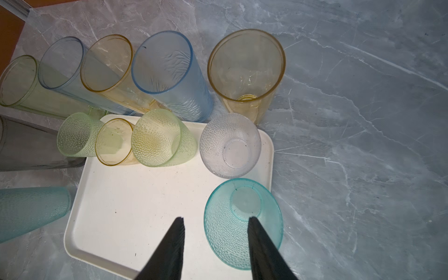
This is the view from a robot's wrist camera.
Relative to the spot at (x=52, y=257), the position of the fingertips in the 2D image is higher.
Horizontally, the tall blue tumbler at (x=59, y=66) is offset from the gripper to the left.
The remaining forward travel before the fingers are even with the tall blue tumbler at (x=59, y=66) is 8.5 in.
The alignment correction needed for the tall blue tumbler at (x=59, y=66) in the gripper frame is 10.0 in left and 2.6 in up.
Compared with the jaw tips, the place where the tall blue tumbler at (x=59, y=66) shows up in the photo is higher.
